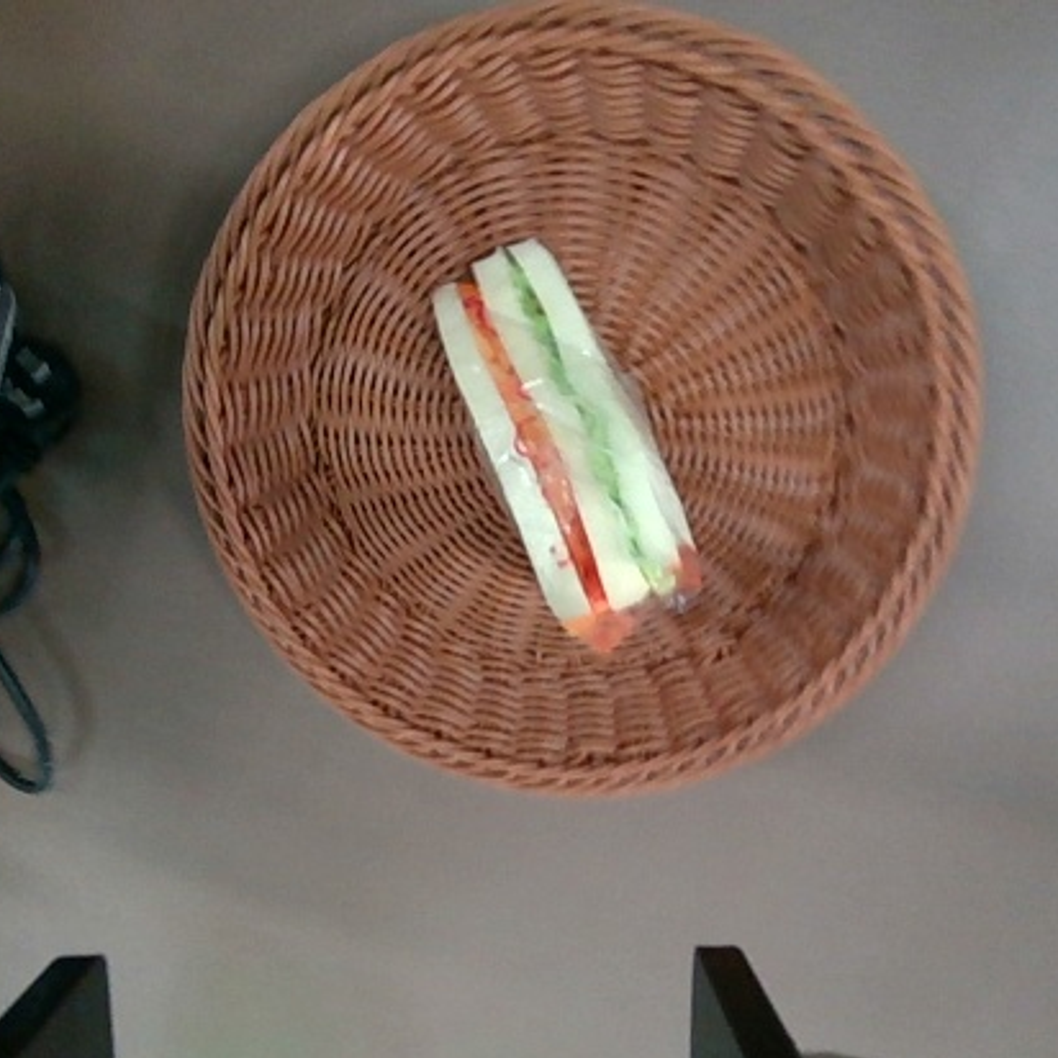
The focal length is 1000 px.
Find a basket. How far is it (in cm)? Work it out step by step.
Position in the image: (792, 309)
Edges: (183, 396), (979, 396)
Apparent size = 979 - 183 = 796 px
True size ~ 29.6 cm
Depth = focal length * true size / apparent size = 1000 * 29.6 / 796 = 37.2 cm
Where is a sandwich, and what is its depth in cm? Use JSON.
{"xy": [571, 445], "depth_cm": 34.0}
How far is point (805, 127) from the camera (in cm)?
32.8
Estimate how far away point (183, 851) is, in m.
0.534
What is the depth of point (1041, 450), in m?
0.413
